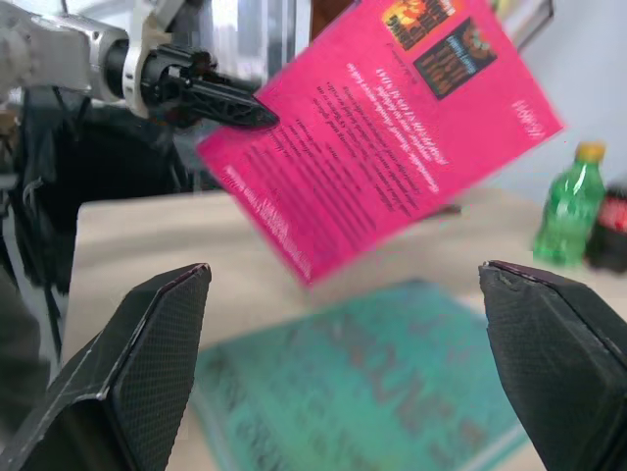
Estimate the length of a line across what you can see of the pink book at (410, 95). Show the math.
Real size ~ 22.3 cm
Endpoints: (242, 205), (505, 35)
Size in pixels = sqrt((505 - 242)**2 + (205 - 35)**2) = 313 px
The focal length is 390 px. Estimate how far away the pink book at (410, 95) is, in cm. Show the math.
Distance from the camera = focal length * real size / size in pixels = 390 * 22.3 / 313 = 27.8 cm
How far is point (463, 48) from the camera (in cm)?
25.4
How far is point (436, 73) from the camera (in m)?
0.262
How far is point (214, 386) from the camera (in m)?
0.264
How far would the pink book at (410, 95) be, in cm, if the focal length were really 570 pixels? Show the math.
Distance from the camera = focal length * real size / size in pixels = 570 * 22.3 / 313 = 40.6 cm
